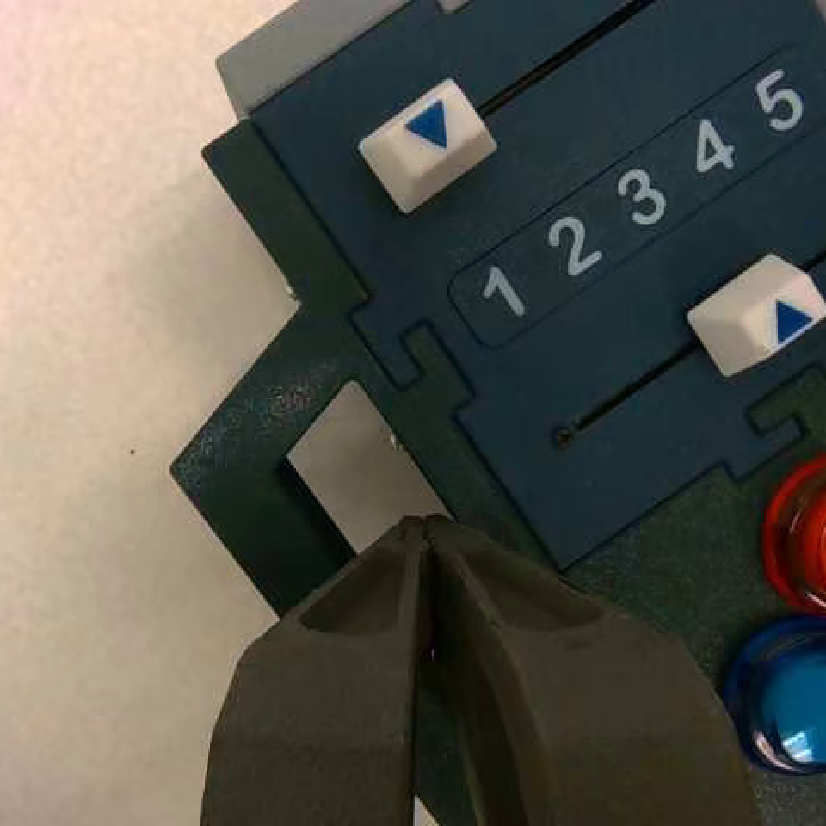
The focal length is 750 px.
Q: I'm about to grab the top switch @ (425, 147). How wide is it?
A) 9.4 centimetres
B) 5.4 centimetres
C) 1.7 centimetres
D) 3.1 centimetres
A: C) 1.7 centimetres
